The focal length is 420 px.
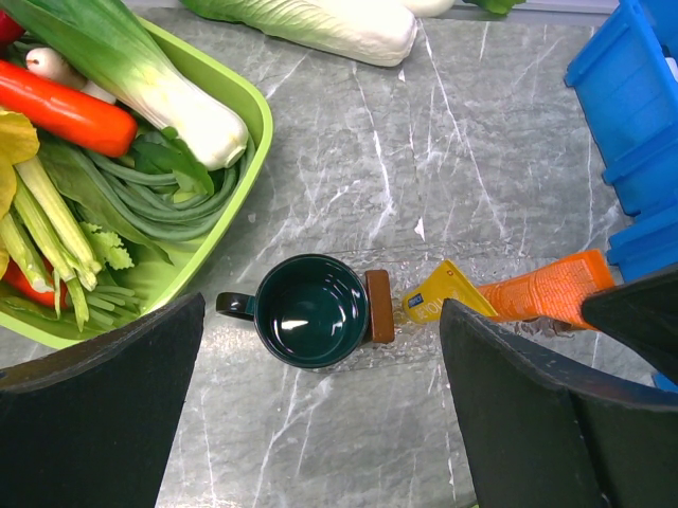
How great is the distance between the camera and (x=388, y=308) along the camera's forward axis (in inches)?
13.02

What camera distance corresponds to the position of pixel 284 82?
477 mm

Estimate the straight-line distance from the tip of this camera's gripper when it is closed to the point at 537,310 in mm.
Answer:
159

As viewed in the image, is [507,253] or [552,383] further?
[507,253]

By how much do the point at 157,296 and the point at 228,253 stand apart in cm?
7.8

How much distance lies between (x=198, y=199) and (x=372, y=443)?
0.287 metres

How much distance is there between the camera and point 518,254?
448mm

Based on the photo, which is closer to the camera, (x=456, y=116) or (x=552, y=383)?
(x=552, y=383)

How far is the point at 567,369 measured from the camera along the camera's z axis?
0.083 metres

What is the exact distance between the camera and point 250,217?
0.427 meters

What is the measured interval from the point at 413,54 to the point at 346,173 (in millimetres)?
188

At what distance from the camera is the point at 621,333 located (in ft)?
0.664

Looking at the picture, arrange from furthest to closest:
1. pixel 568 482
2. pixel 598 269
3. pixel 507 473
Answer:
1. pixel 598 269
2. pixel 507 473
3. pixel 568 482

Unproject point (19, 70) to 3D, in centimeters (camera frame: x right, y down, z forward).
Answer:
(-26.2, -15.3, 33.8)

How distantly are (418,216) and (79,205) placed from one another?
32.4cm

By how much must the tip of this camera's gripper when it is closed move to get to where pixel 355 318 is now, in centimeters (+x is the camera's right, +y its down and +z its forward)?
(2.1, 3.3, 19.6)

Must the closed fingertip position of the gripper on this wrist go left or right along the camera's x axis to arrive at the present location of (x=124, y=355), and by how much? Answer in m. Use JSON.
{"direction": "left", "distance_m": 0.043}

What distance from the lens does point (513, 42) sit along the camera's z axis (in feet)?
1.744

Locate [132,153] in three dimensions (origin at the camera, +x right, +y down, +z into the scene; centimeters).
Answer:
(-19.6, -9.8, 39.4)

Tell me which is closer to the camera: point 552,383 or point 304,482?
point 552,383

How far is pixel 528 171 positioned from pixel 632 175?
0.108 metres

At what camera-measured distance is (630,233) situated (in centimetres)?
42.8

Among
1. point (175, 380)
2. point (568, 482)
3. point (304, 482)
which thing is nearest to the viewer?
point (568, 482)

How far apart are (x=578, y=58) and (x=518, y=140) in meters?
0.127

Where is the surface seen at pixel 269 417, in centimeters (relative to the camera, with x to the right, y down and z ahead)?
(-6.2, 14.7, 37.6)

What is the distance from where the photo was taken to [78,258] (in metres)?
0.331

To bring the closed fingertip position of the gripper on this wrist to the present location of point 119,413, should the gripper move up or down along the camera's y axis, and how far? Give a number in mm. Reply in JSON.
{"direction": "down", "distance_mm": 18}
